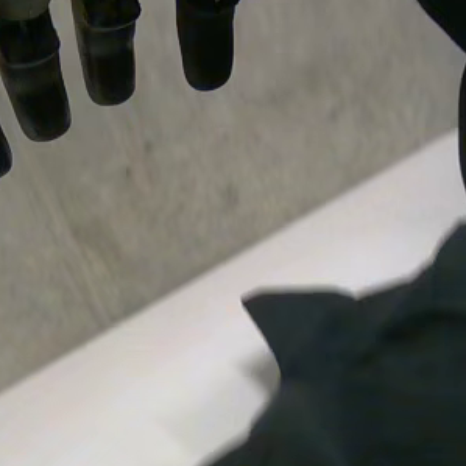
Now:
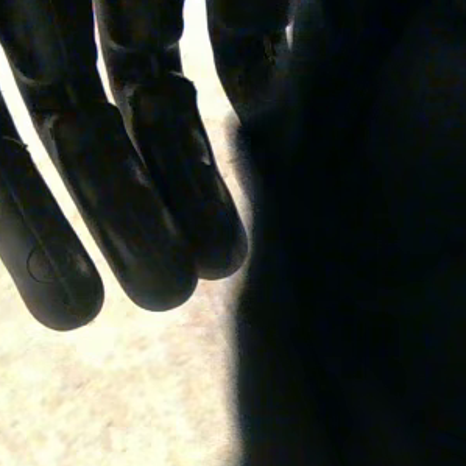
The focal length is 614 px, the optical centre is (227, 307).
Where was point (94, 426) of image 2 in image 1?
out of view
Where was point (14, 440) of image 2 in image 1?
out of view
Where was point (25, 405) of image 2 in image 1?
out of view
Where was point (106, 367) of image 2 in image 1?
out of view
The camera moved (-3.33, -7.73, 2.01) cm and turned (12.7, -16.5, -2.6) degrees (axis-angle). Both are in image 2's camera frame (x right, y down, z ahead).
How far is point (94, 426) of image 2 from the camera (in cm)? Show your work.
In image 1: out of view, so can't triangulate
Depth by eye ≈ 63.6 cm
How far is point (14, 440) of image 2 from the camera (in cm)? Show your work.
In image 1: out of view, so can't triangulate
Depth by eye ≈ 61.6 cm
